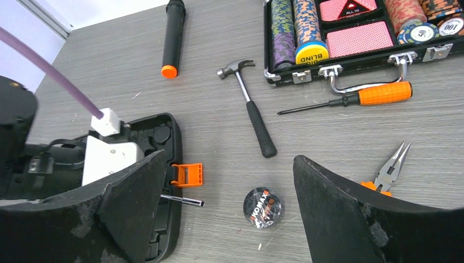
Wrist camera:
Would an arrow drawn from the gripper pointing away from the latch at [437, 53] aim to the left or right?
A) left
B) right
A
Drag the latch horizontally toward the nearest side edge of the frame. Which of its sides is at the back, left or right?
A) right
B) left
B
